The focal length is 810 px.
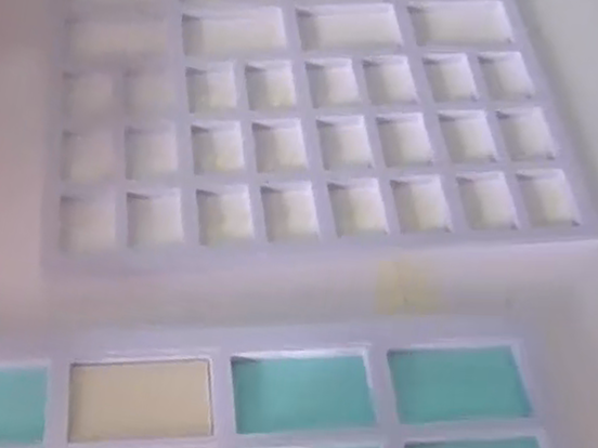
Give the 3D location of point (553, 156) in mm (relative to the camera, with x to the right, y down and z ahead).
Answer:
(206, -54, 681)

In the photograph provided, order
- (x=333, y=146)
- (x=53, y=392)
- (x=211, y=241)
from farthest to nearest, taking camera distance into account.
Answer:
(x=333, y=146) > (x=211, y=241) > (x=53, y=392)

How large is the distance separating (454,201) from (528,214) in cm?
5.8

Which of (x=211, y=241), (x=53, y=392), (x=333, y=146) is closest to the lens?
(x=53, y=392)

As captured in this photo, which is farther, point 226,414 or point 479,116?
point 479,116

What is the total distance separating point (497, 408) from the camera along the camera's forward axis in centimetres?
52.4

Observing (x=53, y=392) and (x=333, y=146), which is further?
(x=333, y=146)

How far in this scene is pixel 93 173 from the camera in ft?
2.055

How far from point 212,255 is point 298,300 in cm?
7.2

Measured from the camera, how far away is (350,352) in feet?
1.771

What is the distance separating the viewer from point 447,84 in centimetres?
71.4

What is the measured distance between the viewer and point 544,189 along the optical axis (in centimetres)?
65.9

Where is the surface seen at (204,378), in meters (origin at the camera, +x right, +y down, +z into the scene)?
(-0.061, 0.100, 0.515)

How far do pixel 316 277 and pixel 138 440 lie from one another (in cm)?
17.9

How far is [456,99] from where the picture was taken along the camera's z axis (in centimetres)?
70.7

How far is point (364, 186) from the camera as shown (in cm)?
64.6

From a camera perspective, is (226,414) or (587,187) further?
(587,187)

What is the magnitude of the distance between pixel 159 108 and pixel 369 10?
220mm

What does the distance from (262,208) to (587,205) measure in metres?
0.258

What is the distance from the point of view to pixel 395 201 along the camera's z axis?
64.3 cm

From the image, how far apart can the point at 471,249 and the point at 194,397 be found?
9.70 inches

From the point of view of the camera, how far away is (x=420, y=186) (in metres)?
0.651

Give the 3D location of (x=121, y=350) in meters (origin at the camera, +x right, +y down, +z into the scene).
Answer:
(-0.117, 0.083, 0.524)
